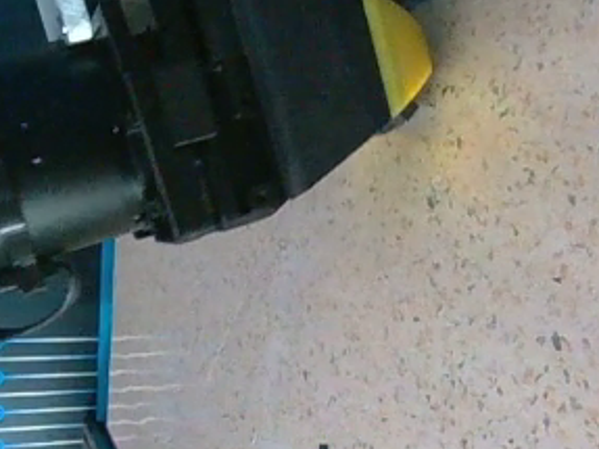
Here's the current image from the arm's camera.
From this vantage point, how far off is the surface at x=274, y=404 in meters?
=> 0.376 m
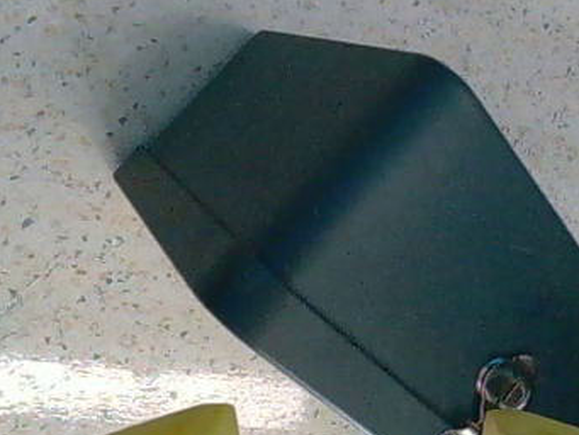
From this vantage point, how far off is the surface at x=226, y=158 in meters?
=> 0.188 m
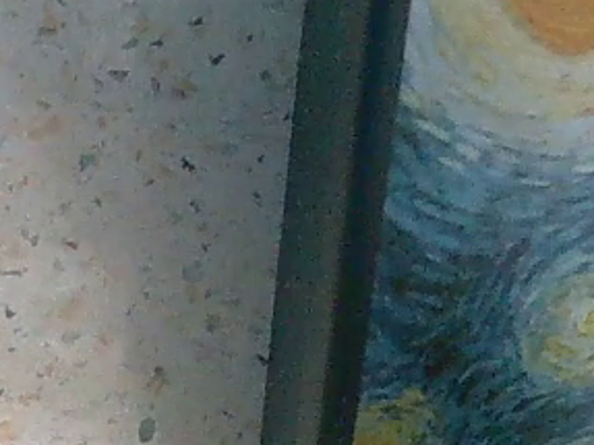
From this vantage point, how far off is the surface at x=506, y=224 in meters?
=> 0.079 m
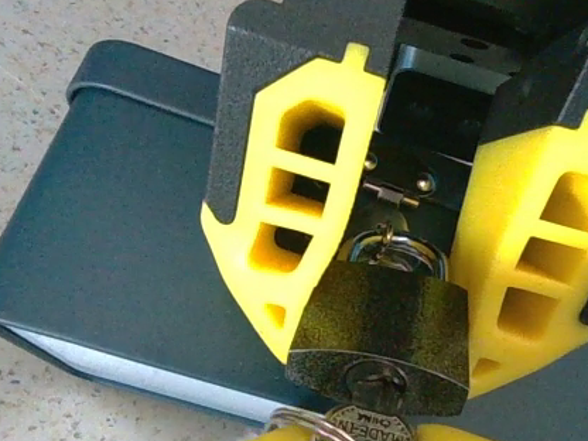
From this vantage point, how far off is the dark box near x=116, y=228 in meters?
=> 0.131 m
